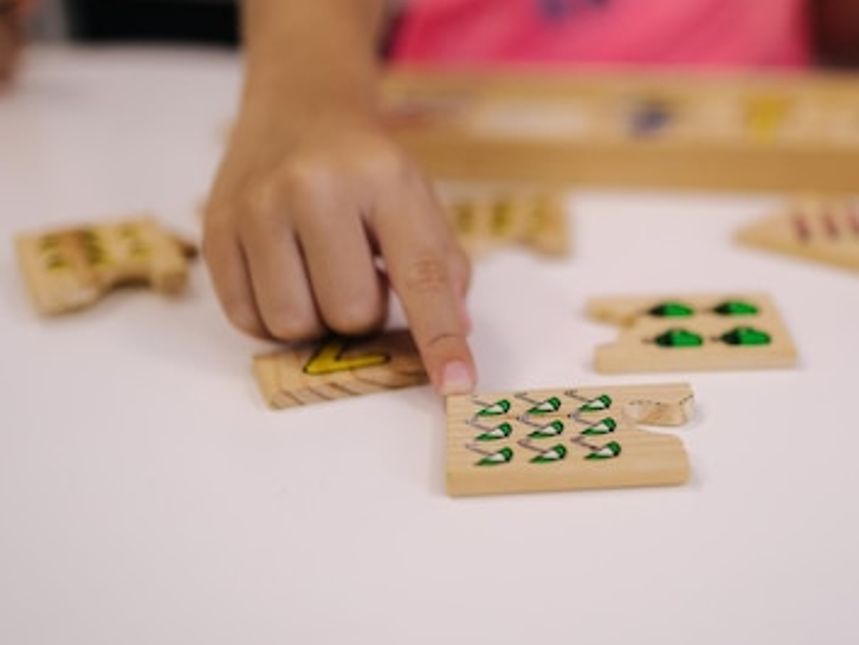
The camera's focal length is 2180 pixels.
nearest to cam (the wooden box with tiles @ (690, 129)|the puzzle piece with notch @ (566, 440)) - The puzzle piece with notch
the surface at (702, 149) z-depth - 0.893 m
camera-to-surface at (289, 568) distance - 0.631 m
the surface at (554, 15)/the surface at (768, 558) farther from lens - The surface at (554, 15)
